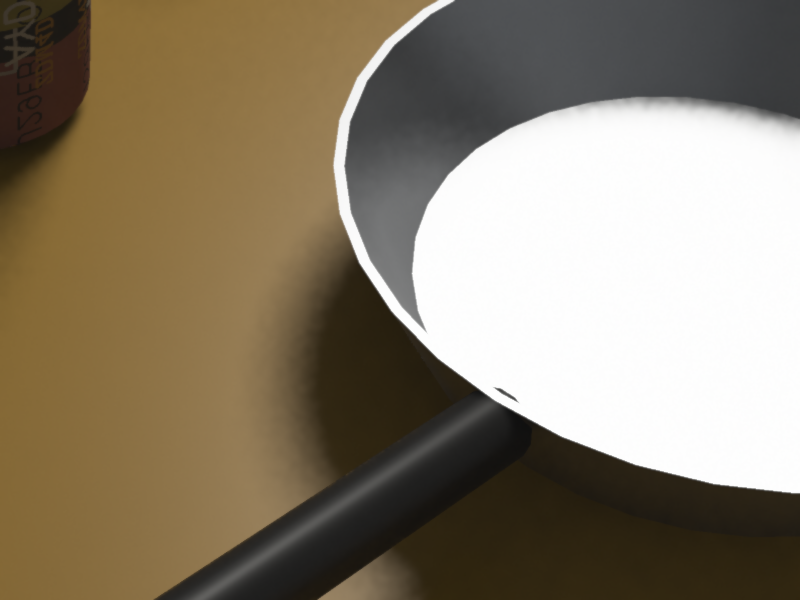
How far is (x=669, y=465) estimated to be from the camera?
2.240ft

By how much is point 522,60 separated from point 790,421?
0.158 meters

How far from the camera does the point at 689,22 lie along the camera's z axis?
857mm

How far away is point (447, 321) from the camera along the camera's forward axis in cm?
77.4

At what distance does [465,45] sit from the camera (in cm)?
82.5

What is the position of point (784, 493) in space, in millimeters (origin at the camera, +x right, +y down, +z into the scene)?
(100, 51, 682)

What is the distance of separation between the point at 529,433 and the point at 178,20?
0.243 m

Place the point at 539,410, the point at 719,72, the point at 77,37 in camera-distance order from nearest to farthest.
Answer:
1. the point at 539,410
2. the point at 77,37
3. the point at 719,72

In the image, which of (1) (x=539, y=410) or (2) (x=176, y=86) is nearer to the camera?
(1) (x=539, y=410)

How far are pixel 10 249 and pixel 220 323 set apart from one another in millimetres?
69

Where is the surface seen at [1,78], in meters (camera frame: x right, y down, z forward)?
(-0.121, -0.067, 0.790)

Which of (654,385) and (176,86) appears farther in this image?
(176,86)

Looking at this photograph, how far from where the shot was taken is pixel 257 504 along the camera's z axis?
72.0 centimetres

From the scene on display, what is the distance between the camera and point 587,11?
0.848 m

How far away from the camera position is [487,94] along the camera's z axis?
2.735 feet

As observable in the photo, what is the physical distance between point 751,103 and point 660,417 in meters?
0.152

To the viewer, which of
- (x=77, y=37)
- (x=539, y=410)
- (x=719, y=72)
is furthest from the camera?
(x=719, y=72)

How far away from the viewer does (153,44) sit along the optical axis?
2.830ft

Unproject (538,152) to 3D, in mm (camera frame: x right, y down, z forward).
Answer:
(44, -47, 835)

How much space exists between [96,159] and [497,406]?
0.189 metres

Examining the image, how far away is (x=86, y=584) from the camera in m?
0.694

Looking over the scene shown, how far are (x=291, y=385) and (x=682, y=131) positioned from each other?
17.5cm
